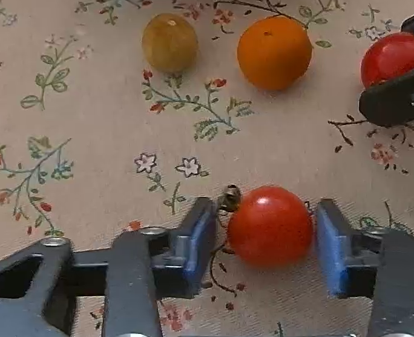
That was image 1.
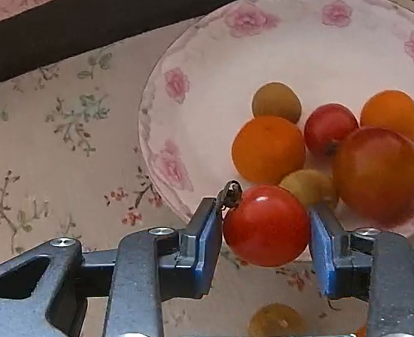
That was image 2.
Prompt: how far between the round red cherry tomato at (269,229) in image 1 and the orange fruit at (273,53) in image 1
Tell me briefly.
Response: About 7.5 centimeters.

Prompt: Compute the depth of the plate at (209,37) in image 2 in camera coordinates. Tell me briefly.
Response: The depth is 27.2 centimeters.

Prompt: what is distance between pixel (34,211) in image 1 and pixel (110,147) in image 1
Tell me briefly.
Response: They're about 4.4 centimeters apart.

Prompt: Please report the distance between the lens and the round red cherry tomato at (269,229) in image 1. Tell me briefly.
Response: Estimated at 14.1 centimeters.

